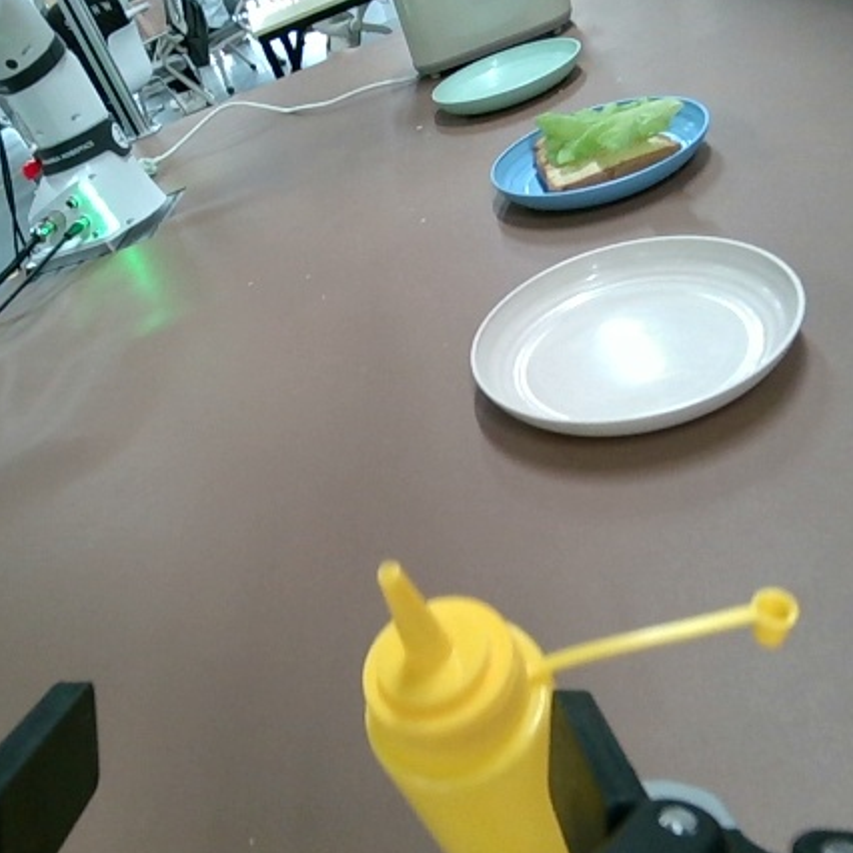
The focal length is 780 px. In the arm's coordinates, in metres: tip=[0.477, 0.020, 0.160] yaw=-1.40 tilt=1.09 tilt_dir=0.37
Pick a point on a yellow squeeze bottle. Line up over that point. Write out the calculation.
Yellow squeeze bottle: pixel (465, 739)
Spot straight below the gripper: (379, 772)
Error right in the image ~ 0.023 m
Error up in the image ~ -0.001 m
Image right, in the arm's axes = (cos(yaw), sin(yaw)) = (cos(-1.40), sin(-1.40)) = (0.170, -0.985)
Image up, in the arm's axes = (-sin(yaw), cos(yaw)) = (0.985, 0.170)
Move = error right * image right + error up * image up = 0.023 * (0.170, -0.985) + (-0.001) * (0.985, 0.170) = (0.003, -0.023) m
Goal = tip + move = (0.477, 0.020) + (0.003, -0.023) = (0.480, -0.003) m
Length of the move = sqrt(0.003**2 + (-0.023)**2) = 0.023 m
Lined up already (within 0.02 m)? 0.023 >= 0.02, so no
